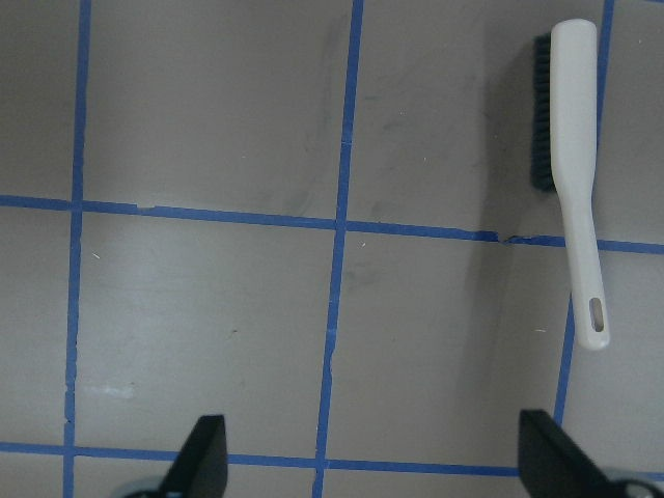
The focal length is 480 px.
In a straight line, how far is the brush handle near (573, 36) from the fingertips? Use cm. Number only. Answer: 38.4
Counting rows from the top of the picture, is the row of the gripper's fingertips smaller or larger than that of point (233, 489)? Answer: smaller
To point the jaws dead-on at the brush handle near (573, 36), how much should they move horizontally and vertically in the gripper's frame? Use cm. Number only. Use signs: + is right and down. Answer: (18.7, -21.3)
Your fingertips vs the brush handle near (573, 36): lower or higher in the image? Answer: lower
